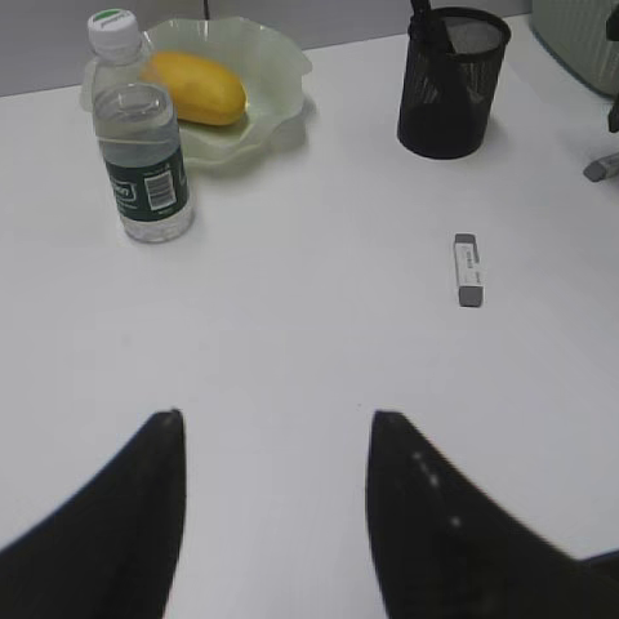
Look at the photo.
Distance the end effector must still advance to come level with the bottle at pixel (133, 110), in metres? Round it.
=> 0.33 m
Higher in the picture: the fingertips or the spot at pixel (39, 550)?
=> the fingertips
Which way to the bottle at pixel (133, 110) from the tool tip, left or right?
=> left
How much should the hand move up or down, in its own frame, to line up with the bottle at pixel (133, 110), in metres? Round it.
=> up: 0.03 m
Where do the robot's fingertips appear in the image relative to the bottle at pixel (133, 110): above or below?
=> below
